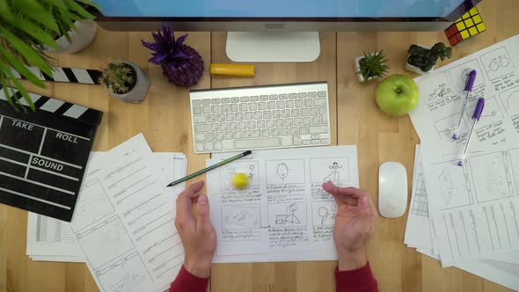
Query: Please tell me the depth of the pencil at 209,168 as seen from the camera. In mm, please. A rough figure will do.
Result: Maybe 822 mm.
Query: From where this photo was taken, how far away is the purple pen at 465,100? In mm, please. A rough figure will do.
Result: I'd say 819 mm.
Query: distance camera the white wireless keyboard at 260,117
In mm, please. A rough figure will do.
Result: Its depth is about 819 mm.
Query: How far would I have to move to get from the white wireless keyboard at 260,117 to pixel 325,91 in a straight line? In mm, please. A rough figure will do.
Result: roughly 141 mm
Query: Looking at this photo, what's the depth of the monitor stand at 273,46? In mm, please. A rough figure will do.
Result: Somewhere near 821 mm.
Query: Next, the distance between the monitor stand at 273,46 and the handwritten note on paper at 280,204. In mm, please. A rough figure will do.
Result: About 322 mm apart.
